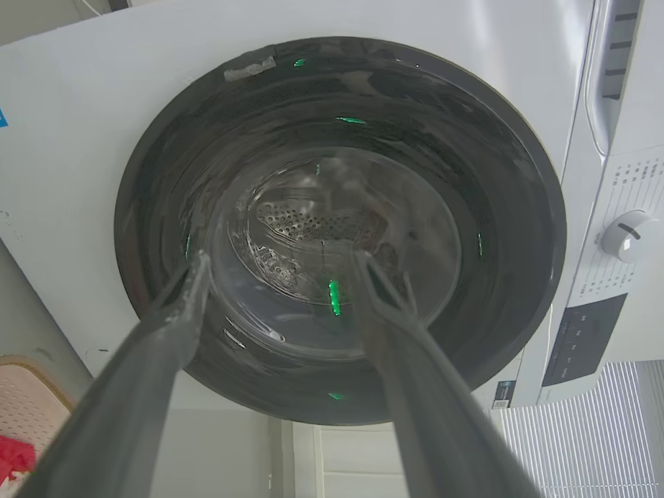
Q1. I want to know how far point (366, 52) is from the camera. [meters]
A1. 0.293

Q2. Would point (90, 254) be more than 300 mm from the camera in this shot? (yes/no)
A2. yes

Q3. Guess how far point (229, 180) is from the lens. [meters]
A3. 0.378

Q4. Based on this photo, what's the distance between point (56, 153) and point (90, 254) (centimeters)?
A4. 14.4

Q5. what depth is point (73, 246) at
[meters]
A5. 0.445

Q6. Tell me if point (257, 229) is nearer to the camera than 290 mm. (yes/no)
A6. no

